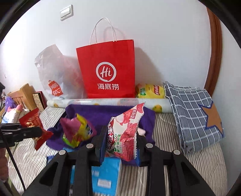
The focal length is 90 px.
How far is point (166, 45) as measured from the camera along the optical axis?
32.0cm

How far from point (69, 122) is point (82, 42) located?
0.40 meters

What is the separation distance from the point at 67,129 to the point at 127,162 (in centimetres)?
17.0

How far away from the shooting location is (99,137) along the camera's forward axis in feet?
0.30

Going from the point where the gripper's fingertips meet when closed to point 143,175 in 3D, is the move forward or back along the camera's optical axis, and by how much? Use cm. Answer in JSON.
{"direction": "forward", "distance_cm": 4.9}

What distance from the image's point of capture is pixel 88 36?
13.49 inches

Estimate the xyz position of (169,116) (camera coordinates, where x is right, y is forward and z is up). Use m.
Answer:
(0.207, 0.337, -0.050)

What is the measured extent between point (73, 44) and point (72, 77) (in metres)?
0.19

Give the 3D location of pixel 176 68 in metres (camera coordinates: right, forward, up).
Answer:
(0.290, 0.377, 0.183)

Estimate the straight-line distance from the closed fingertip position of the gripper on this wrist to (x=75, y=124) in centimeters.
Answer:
14.0

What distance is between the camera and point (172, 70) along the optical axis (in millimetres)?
389

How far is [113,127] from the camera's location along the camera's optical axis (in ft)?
0.32

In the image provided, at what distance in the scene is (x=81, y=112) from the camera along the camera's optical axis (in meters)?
0.38

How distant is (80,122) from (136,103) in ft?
0.71

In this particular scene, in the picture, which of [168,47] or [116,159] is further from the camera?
[168,47]

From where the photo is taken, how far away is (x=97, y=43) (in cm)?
27.4

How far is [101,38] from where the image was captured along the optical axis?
13.64 inches

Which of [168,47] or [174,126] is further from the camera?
[168,47]

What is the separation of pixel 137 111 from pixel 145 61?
0.38m

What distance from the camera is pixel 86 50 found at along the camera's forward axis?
293mm

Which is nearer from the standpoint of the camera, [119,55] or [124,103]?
[119,55]

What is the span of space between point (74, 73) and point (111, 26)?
0.29 m

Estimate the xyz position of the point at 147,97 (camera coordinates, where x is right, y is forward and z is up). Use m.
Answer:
(0.123, 0.388, 0.029)

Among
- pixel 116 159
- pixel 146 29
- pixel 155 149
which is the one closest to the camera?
pixel 155 149

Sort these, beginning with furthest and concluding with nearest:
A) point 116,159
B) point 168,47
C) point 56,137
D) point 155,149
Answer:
point 168,47, point 56,137, point 116,159, point 155,149

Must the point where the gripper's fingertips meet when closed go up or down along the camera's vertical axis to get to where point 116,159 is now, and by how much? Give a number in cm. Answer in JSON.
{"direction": "down", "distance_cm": 8.0}

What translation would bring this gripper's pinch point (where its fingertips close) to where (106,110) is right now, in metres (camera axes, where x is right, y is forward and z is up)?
(-0.053, 0.237, 0.012)
